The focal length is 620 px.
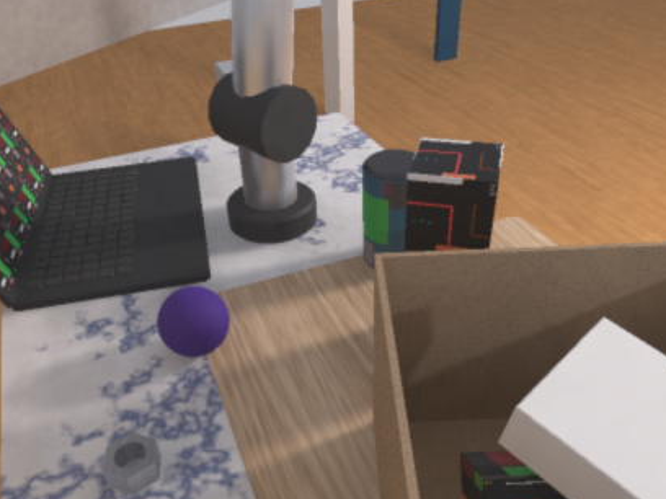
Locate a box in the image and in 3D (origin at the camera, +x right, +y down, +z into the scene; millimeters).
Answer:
(650, 452), at (153, 98, 301)

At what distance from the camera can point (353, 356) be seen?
584 millimetres

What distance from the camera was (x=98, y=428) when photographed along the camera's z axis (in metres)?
0.52

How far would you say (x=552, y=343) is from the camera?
467mm

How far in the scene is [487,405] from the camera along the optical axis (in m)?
0.50

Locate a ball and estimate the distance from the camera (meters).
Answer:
(193, 322), 0.549 meters

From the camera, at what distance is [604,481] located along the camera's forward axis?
0.29m

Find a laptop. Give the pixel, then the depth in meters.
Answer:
(35, 209), 0.795 meters

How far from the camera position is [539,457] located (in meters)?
0.32

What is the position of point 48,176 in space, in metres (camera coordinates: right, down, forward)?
(-0.403, -0.102, 0.881)

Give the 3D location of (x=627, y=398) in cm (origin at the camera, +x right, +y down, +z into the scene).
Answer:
(15.3, 7.8, 32.4)

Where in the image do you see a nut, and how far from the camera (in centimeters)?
(128, 454), 48.7 centimeters

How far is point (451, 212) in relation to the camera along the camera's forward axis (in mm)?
478

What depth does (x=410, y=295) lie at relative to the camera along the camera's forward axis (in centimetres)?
43.9
